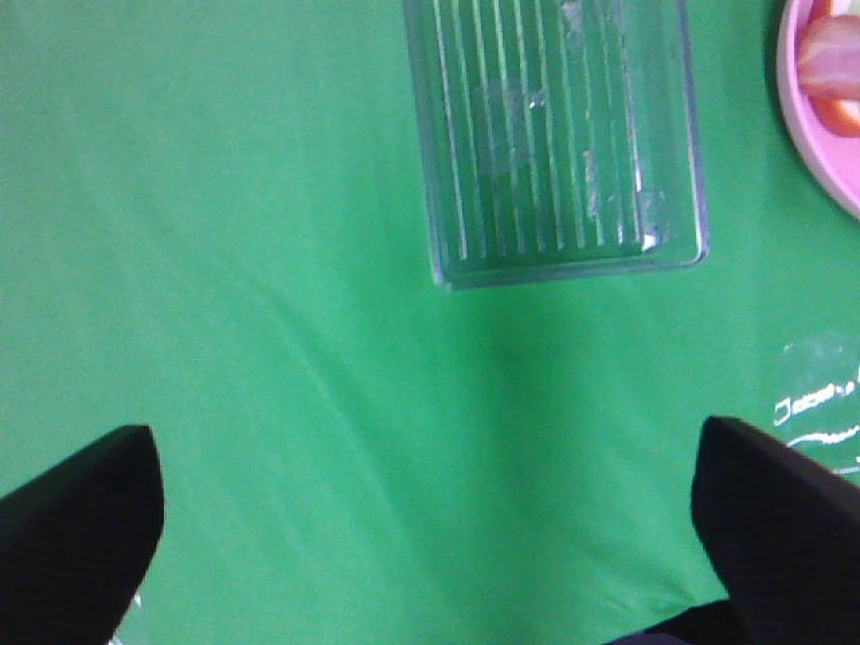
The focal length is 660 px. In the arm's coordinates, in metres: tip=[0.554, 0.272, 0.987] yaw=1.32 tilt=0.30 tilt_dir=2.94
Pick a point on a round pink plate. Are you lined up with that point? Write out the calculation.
Round pink plate: at (831, 155)
Going straight down, the gripper lands at: (424, 319)
Error right in the image ≈ 0.210 m
Error up in the image ≈ 0.092 m
Image right, in the arm's axes = (cos(yaw), sin(yaw)) = (cos(1.32), sin(1.32)) = (0.248, 0.969)
Image up, in the arm's axes = (-sin(yaw), cos(yaw)) = (-0.969, 0.248)
Move = error right × image right + error up × image up = 0.210 × (0.248, 0.969) + 0.092 × (-0.969, 0.248) = (-0.037, 0.226) m
Goal = tip + move = (0.554, 0.272) + (-0.037, 0.226) = (0.517, 0.498) m
Distance to move = √((-0.037)² + 0.226²) = 0.229 m
Lined up (within 0.02 m)? 0.229 ≥ 0.02, so no
